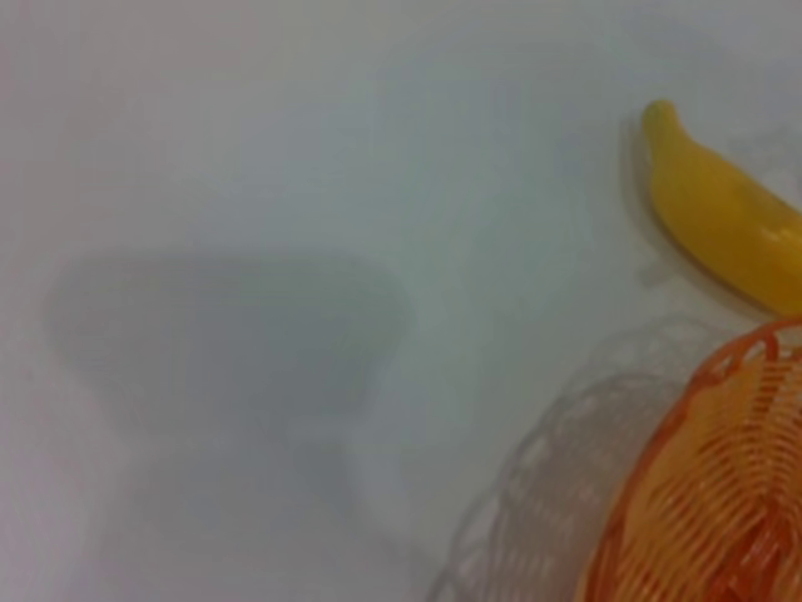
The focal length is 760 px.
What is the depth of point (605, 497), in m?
0.26
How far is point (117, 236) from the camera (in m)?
0.24
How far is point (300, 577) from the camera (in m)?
0.21
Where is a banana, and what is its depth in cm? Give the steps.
Pixel: (719, 213)
Opposite edges: (688, 253), (751, 178)
Apparent size = √((751 − 688)² + (253 − 178)²) = 98 px
Real size ≈ 3.9 cm
Depth = focal length × real size ÷ apparent size = 760 × 3.9 ÷ 98 = 30.2 cm
